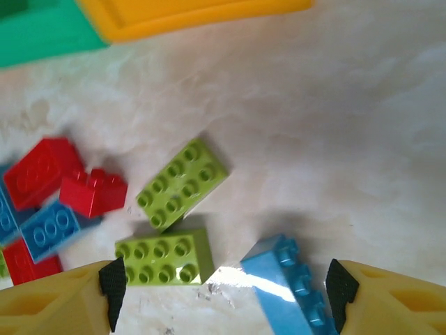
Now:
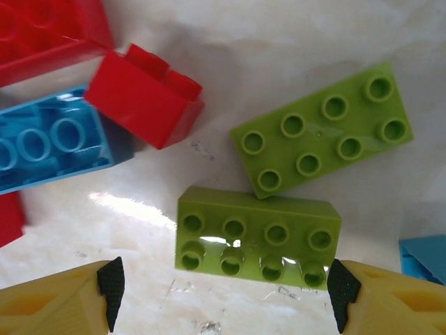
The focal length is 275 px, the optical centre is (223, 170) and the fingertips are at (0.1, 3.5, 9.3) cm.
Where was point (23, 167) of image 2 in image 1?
[50, 242]
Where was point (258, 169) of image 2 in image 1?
[150, 216]
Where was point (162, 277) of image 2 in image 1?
[134, 299]
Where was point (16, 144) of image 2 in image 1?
[45, 230]
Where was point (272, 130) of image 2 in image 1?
[150, 192]
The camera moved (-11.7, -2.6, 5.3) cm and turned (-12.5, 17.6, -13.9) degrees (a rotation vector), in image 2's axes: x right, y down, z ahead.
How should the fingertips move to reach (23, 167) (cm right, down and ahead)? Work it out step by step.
Match in image 1: (50, 242)
Lens distortion: small
Corrected for the turn = (50, 242) rotated by (12.5, -17.6, 13.9) degrees = (-105, 125)
Disparity in x = -105 - 23 = -128 px
Pixels from centre = -105 - 223 = -328 px
Depth = (focal length * move right - pixels from centre * move ahead) / disparity = (275 * (-11.7) - (-328) * 5.3) / (-128) = (-3217.5 - (-1738.4)) / (-128) = -1479.1 / (-128) = 11.6 cm
Right of the camera = (x - centre x) * depth / focal length = (23 - 223) * 11.6 / 275 = -8.4 cm
Down from the camera = (y - centre y) * depth / focal length = (167 - 170) * 11.6 / 275 = -0.1 cm
Offset = (right, down, depth) - fingertips = (-8.4, -0.1, 11.6) - (0.1, 3.5, 9.3) = (-8.5, -3.6, 2.3) cm
If I closed now, would that point be between the fingertips? no
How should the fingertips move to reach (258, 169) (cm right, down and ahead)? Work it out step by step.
Match in image 1: (150, 216)
Lens distortion: small
Corrected for the turn = (150, 216) rotated by (12.5, -17.6, 13.9) degrees = (46, 125)
Disparity in x = 46 - 258 = -212 px
Pixels from centre = 46 - 223 = -177 px
Depth = (focal length * move right - pixels from centre * move ahead) / disparity = (275 * (-11.7) - (-177) * 5.3) / (-212) = (-3217.5 - (-938.1)) / (-212) = -2279.4 / (-212) = 10.8 cm
Right of the camera = (x - centre x) * depth / focal length = (258 - 223) * 10.8 / 275 = 1.4 cm
Down from the camera = (y - centre y) * depth / focal length = (169 - 170) * 10.8 / 275 = 0.0 cm
Offset = (right, down, depth) - fingertips = (1.4, 0.0, 10.8) - (0.1, 3.5, 9.3) = (1.3, -3.5, 1.5) cm
If I closed now, would that point be between the fingertips? no
